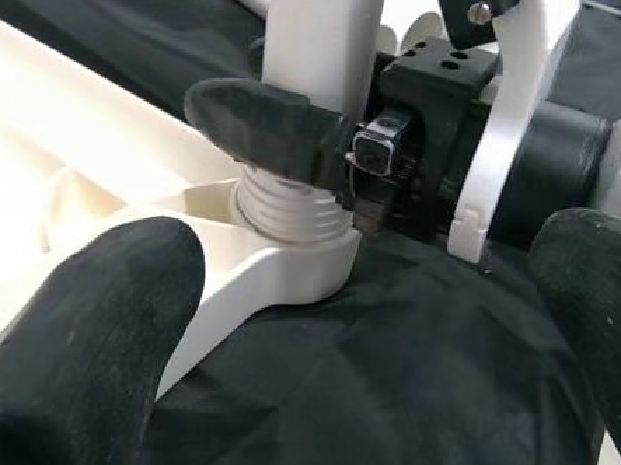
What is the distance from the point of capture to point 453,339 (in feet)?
0.71

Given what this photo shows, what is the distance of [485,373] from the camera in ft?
0.68

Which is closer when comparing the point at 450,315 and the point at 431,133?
the point at 431,133

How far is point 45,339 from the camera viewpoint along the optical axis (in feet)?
0.21

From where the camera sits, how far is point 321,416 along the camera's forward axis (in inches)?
7.42

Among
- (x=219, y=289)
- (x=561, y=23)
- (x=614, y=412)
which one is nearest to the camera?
(x=614, y=412)

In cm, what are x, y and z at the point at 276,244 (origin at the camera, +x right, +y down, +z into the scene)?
(-1.2, 0.4, 20.8)

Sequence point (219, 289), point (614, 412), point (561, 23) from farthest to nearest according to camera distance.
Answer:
1. point (219, 289)
2. point (561, 23)
3. point (614, 412)

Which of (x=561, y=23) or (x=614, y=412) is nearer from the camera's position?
(x=614, y=412)

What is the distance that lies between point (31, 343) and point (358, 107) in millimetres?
140

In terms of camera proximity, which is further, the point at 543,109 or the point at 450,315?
the point at 450,315

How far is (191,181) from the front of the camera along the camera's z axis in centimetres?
24.7

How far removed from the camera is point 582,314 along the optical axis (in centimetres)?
8.4

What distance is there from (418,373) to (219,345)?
7.3 cm

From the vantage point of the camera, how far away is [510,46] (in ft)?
0.45

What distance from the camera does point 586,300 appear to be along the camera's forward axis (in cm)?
8.3

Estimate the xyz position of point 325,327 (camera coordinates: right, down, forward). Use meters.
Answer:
(0.006, 0.036, 0.219)

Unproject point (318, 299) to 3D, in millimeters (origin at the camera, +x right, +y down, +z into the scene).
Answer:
(4, 27, 229)

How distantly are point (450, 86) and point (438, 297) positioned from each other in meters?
0.11

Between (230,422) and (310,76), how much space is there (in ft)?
0.37

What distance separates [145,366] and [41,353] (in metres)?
0.02

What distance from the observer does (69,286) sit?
0.235 feet

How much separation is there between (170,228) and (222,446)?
109 millimetres
